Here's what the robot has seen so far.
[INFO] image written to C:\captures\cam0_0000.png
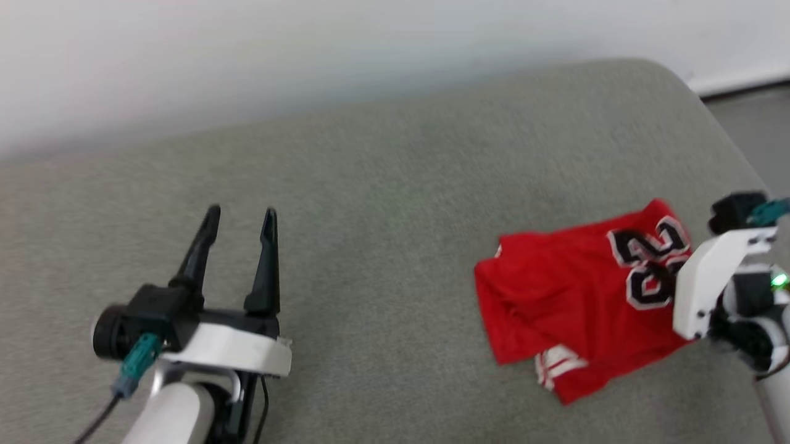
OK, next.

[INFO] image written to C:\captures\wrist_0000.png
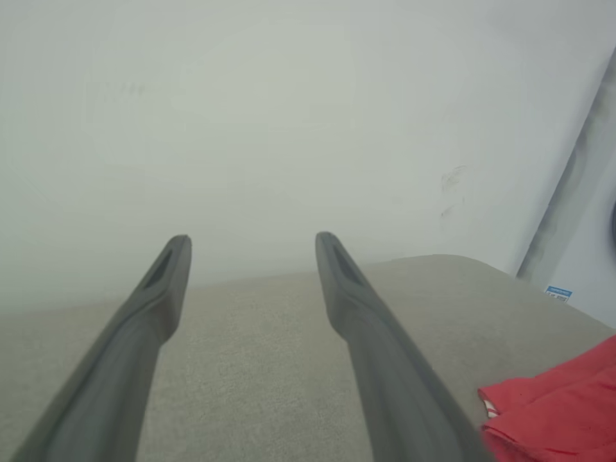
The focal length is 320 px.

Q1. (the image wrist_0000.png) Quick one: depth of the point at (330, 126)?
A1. 0.611 m or so.

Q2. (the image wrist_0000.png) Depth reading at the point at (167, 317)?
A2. About 0.076 m.

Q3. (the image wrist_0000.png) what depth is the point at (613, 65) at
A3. 0.925 m, roughly.

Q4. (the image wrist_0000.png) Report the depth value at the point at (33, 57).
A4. I'd estimate 0.353 m.

